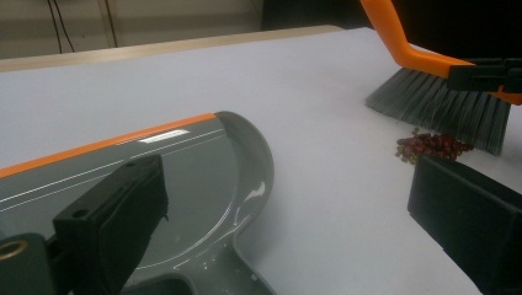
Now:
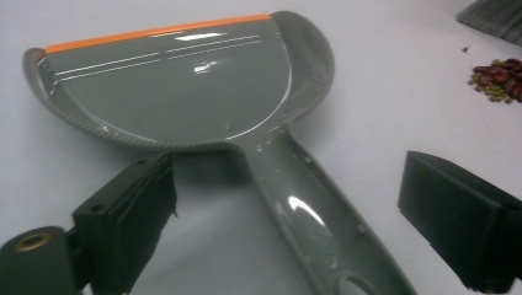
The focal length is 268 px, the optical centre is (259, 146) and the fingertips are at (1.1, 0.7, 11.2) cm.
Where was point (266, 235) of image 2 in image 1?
out of view
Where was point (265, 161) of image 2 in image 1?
[211, 281]
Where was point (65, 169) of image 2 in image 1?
out of view
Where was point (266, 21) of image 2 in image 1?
[211, 120]
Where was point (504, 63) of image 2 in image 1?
[420, 135]
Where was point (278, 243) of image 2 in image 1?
out of view
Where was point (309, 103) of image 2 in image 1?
[253, 210]
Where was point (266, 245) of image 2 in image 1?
out of view
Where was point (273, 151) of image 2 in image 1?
[219, 268]
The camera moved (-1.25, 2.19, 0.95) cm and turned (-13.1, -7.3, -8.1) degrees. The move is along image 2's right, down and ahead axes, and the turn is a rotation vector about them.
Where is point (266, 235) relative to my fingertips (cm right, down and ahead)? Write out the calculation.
In image 1: out of view, so can't triangulate
Depth by eye ≈ 12.7 cm
Right of the camera = (x - centre x) × depth / focal length = (266 - 259) × 12.7 / 268 = 0.3 cm
Down from the camera = (y - centre y) × depth / focal length = (235 - 146) × 12.7 / 268 = 4.2 cm
Offset = (right, down, depth) - fingertips = (0.3, 4.2, 12.7) - (1.1, 0.7, 11.2) = (-0.8, 3.5, 1.5) cm
If I closed now, would that point be between the fingertips? no
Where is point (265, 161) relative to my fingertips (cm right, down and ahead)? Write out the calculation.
In image 1: (211, 281)
Lens distortion: small
Without the rotation = (211, 281) rotated by (13.1, 7.3, 8.1) degrees = (235, 205)
Disparity in y = 205 - 161 = 44 px
Pixels from centre = 205 - 146 = 59 px
Depth = (focal length × move down - pixels from centre × move ahead) / disparity = (268 × 2.19 - 59 × 0.95) / 44 = (586.92 - 56.05) / 44 = 530.87 / 44 = 12.1 cm
Right of the camera = (x - centre x) × depth / focal length = (265 - 259) × 12.1 / 268 = 0.3 cm
Down from the camera = (y - centre y) × depth / focal length = (161 - 146) × 12.1 / 268 = 0.7 cm
Offset = (right, down, depth) - fingertips = (0.3, 0.7, 12.1) - (1.1, 0.7, 11.2) = (-0.8, 0.0, 0.9) cm
If I closed now, would that point be between the fingertips? maybe
